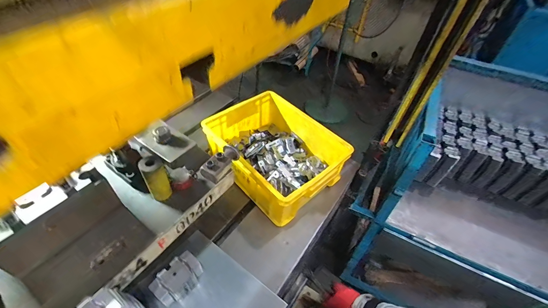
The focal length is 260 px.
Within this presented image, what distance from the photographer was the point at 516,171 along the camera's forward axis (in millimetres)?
1042

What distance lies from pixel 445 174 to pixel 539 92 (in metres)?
0.46

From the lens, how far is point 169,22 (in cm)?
19.4

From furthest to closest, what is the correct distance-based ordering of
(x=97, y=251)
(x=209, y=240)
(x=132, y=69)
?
(x=209, y=240), (x=97, y=251), (x=132, y=69)

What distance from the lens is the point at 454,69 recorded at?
1.12 metres

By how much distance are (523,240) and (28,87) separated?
57.84 inches

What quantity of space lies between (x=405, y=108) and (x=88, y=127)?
28.40 inches

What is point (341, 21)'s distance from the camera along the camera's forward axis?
254.3 centimetres

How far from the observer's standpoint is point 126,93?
7.48 inches

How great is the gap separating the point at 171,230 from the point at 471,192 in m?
1.22

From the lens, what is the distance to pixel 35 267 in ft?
1.48

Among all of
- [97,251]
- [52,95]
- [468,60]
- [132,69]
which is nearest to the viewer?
[52,95]

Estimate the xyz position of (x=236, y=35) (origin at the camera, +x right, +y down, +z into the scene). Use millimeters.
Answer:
(-37, -117, 261)

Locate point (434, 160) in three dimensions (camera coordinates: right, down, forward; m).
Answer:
(0.640, 0.024, 1.054)

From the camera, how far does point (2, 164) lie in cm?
14.9

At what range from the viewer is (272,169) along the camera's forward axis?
727 mm

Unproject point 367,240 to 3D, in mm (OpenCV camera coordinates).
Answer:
(469, 431, 1321)

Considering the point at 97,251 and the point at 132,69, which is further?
the point at 97,251

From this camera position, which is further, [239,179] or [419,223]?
[419,223]

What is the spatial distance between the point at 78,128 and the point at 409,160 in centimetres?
82.5

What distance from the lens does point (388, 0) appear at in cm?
173.1

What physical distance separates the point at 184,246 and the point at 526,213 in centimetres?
134.3
